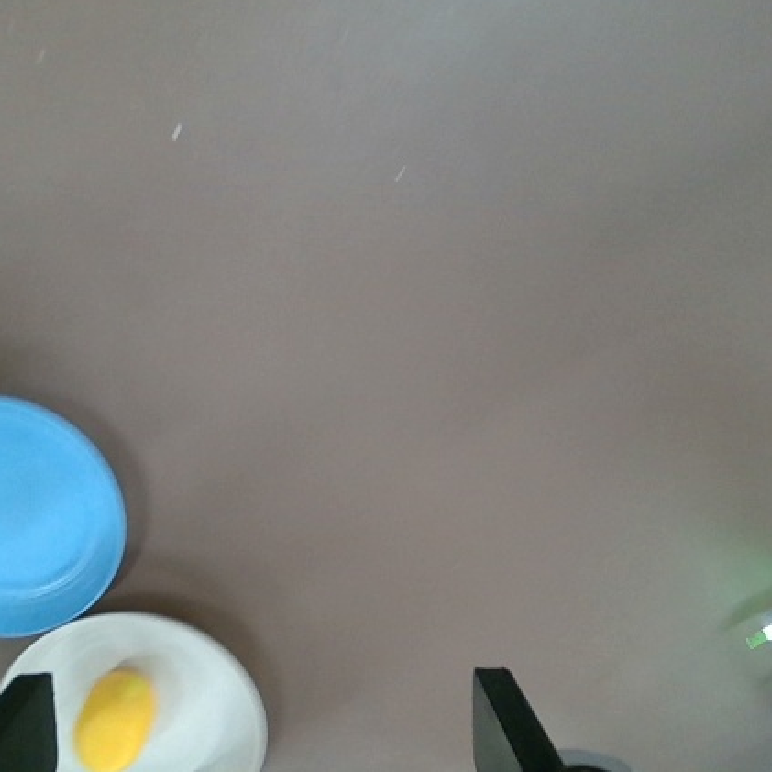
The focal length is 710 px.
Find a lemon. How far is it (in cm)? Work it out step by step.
Location: (116, 721)
Endpoints: (83, 706), (147, 738)
Span in pixels = sqrt((147 - 83)^2 + (738 - 706)^2) = 72 px
Actual span ≈ 5.6 cm
Depth = focal length * actual span / span in pixels = 710 * 5.6 / 72 = 55.2 cm
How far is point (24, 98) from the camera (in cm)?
47.8
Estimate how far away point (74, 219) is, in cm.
50.0
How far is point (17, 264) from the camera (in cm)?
50.8
